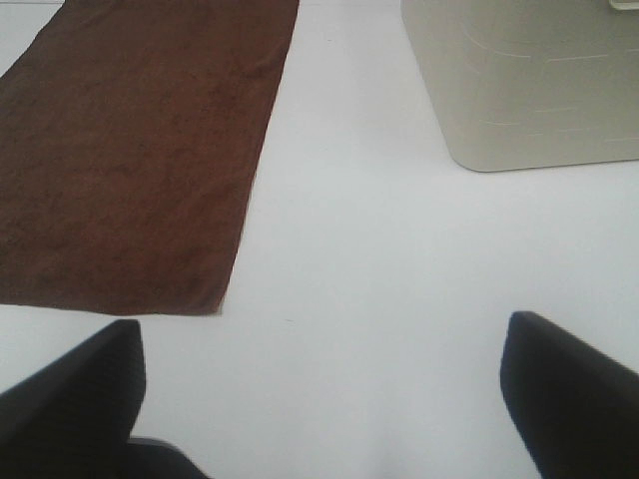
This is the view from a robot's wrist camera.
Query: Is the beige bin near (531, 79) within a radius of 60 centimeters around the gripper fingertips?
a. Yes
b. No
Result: a
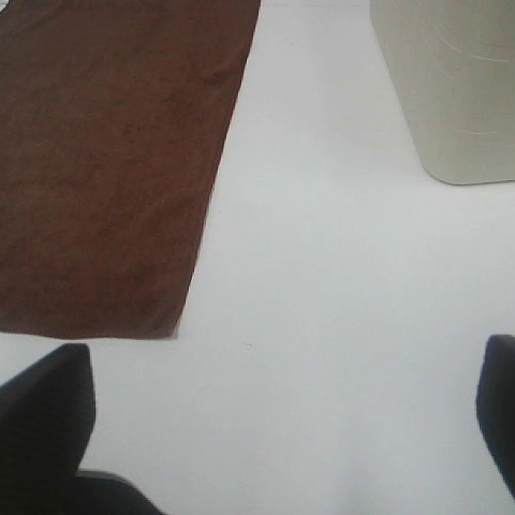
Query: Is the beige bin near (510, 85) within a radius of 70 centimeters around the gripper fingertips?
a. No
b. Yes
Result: b
